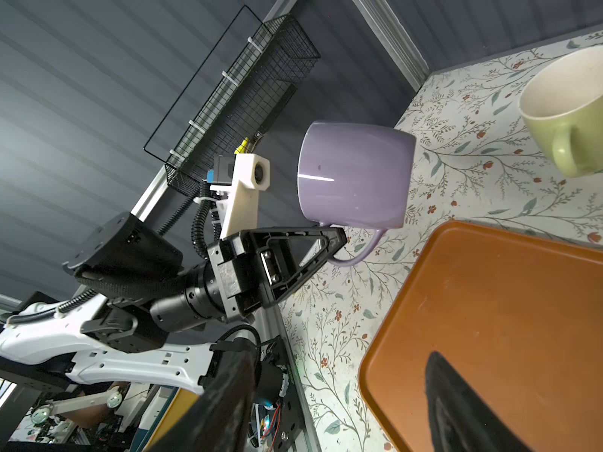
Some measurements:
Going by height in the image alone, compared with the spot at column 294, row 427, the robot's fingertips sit higher.
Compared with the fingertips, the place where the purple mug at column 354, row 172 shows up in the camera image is higher.
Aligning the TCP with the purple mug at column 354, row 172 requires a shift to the right.
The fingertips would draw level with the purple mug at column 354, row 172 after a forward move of 11.9 centimeters.
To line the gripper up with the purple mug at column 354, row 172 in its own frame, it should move 1.4 centimeters right and 3.3 centimeters up.
